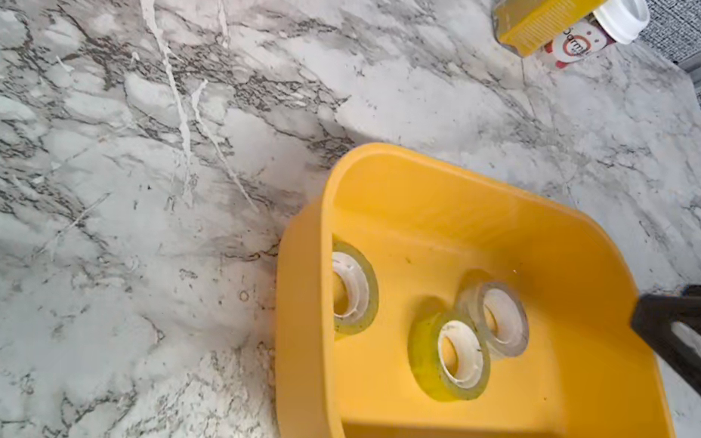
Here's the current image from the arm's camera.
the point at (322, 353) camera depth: 7.6 inches
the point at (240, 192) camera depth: 10.4 inches
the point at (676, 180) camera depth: 24.4 inches
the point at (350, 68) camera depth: 13.8 inches
